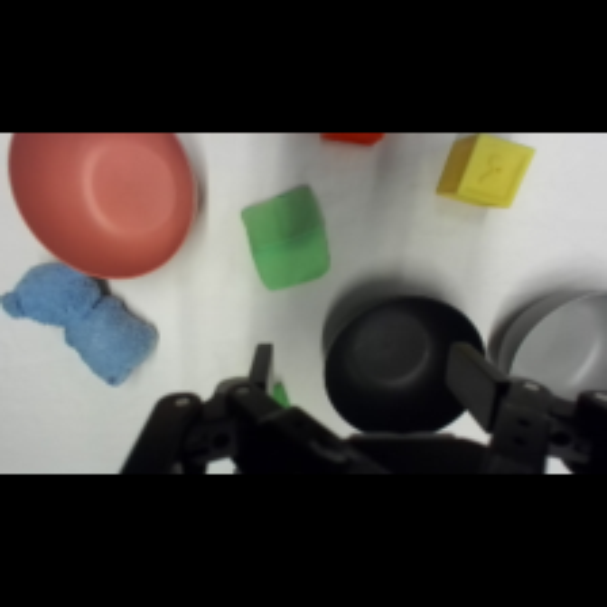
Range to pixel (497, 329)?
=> 41.3 cm
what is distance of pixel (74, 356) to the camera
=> 42.9 cm
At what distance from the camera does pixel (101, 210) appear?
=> 37.1 cm
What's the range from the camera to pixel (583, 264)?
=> 38.7 cm
